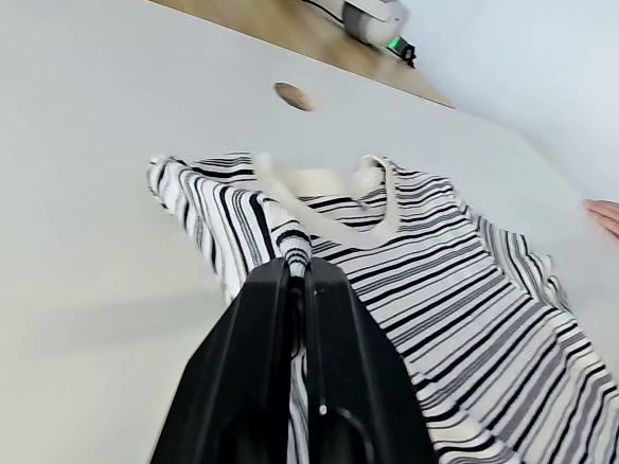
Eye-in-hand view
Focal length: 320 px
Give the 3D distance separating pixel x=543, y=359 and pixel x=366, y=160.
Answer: 217 millimetres
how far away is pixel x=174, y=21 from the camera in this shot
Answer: 332 millimetres
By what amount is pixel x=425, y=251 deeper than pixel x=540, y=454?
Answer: 78 millimetres
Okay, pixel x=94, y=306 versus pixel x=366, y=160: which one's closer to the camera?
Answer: pixel x=94, y=306
